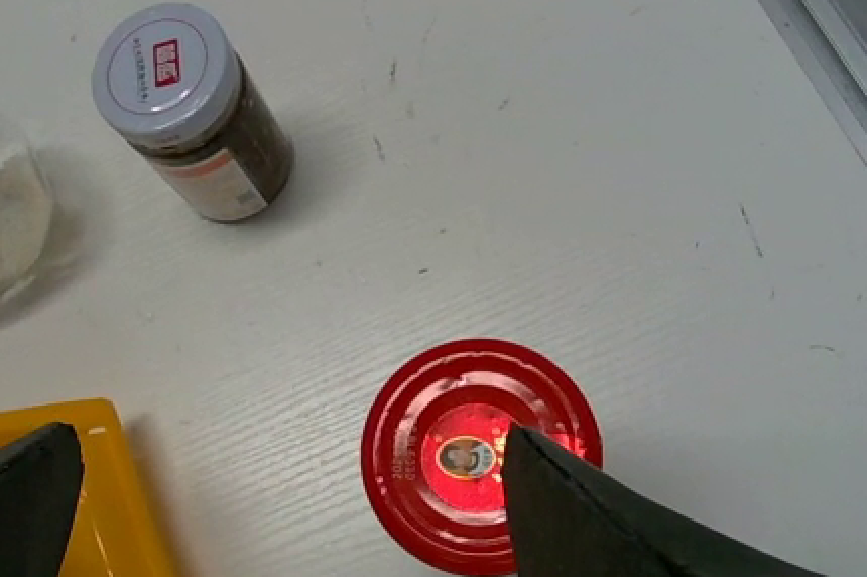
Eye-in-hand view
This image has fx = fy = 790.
To get my fingers lined up with the silver-lidded jar located at x=176, y=91, which way and how far do I move sideways? No need to be exact. -> 54 mm to the left, more or less.
I need the approach-axis distance from the fingertips to the silver-lidded jar located at x=176, y=91. No need to be exact. -> About 202 mm.
